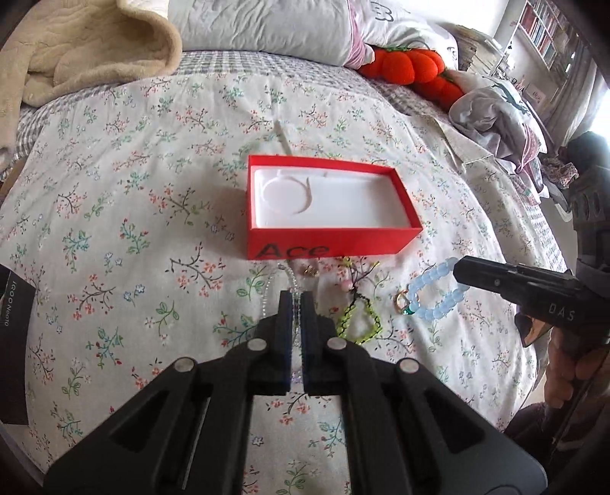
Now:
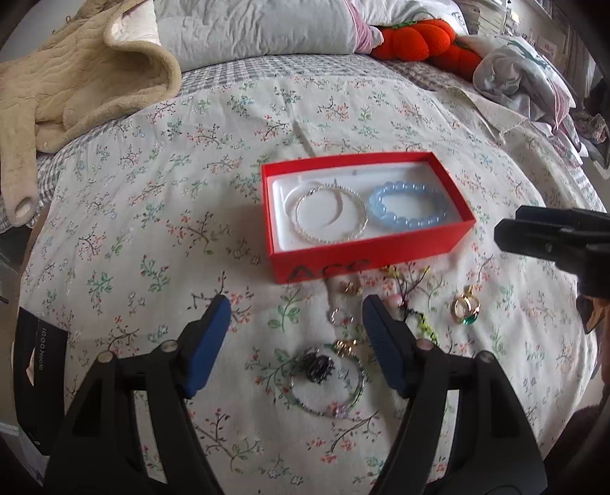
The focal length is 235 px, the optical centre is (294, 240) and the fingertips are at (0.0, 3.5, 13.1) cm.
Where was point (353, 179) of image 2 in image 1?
[324, 179]
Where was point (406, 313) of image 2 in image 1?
[355, 297]
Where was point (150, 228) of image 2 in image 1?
[133, 195]
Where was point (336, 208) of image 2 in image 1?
[306, 201]
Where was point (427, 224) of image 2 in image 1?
[380, 226]
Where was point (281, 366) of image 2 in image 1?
[245, 330]
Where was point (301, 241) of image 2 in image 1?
[274, 223]
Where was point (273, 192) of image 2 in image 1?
[254, 179]
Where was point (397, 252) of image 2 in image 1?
[352, 245]
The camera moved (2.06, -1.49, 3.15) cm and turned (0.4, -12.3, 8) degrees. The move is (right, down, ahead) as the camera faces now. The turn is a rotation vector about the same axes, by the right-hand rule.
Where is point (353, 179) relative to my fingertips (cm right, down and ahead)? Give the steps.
Match in image 1: (324, 179)
Lens distortion: too large to triangulate
Estimated depth ≈ 21.1 cm
Right of the camera ≈ 5.6 cm
Down from the camera ≈ -5.7 cm
From the fingertips = (right, down, depth) - fingertips = (5.6, -5.7, 21.1) - (0.0, 3.5, 13.1) = (5.6, -9.2, 8.0) cm
Is that point where the fingertips would close? no
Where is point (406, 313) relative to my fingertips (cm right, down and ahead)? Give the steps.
Match in image 1: (355, 297)
Lens distortion: too large to triangulate
Estimated depth ≈ 17.2 cm
Right of the camera ≈ 9.3 cm
Down from the camera ≈ 6.1 cm
From the fingertips = (right, down, depth) - fingertips = (9.3, 6.1, 17.2) - (0.0, 3.5, 13.1) = (9.3, 2.6, 4.1) cm
Is that point where the fingertips would close? no
